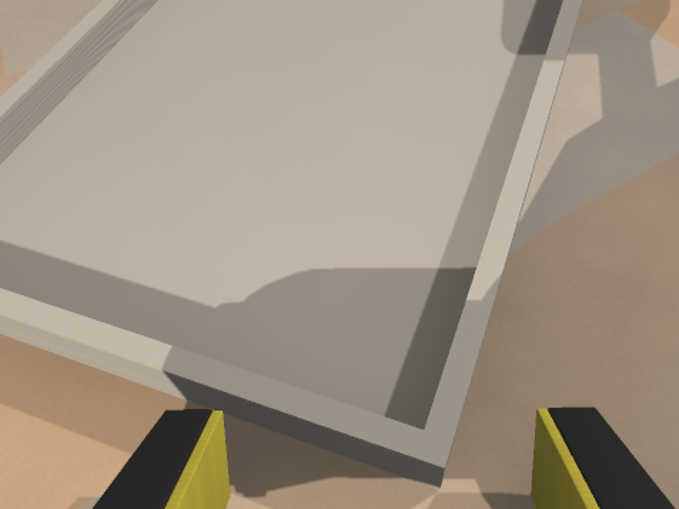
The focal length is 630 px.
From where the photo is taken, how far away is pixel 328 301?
0.502 ft

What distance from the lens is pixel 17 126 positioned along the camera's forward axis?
19.2cm

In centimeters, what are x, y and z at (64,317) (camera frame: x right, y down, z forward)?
(-6.1, 1.4, 14.2)

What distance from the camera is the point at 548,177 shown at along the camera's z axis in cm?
17.7

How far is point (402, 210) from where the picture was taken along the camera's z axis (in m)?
0.17

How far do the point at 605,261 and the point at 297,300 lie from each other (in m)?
0.08

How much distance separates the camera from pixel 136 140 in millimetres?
192

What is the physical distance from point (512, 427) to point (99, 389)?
94 mm

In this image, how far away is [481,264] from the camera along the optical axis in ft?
0.47

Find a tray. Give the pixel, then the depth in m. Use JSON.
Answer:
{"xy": [270, 176], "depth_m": 0.180}

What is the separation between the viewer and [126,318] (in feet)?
0.51

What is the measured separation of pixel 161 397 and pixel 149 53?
12.8 cm

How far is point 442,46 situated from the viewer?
211 mm

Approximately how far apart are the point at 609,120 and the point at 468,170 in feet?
0.17

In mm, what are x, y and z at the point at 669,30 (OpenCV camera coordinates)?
(114, -77, 214)
